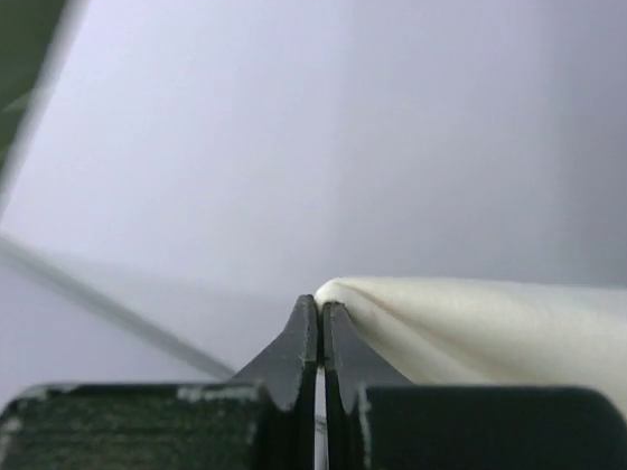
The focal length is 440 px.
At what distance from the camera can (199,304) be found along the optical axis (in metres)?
0.955

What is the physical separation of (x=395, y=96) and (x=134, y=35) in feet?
1.123

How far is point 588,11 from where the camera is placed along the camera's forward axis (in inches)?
18.26

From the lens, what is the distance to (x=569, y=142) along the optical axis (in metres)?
0.564

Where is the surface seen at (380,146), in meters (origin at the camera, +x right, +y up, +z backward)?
(0.095, 0.126, -0.622)

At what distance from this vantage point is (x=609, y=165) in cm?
57.3

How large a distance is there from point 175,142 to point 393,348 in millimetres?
606

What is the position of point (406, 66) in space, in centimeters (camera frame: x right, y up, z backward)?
(11.5, 20.7, -53.9)

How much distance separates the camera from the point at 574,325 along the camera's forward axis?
0.572ft

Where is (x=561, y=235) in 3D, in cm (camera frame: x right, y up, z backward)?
(38.5, -0.1, -66.7)

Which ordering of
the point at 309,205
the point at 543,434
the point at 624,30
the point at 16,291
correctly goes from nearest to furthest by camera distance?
the point at 543,434 < the point at 624,30 < the point at 309,205 < the point at 16,291

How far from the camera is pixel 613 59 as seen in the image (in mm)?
490

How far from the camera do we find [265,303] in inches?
35.89

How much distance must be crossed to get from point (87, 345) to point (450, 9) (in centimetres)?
86.0

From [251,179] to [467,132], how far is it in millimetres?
331

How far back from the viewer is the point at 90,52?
59.5 cm

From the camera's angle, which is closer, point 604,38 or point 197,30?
point 604,38

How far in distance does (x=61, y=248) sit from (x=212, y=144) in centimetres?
49.9

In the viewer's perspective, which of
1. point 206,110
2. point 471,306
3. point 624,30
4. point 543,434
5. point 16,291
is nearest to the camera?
point 543,434

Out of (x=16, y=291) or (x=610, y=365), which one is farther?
(x=16, y=291)

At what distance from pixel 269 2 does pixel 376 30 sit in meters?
0.130

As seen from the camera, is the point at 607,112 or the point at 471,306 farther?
the point at 607,112

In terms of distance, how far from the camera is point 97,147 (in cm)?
71.7
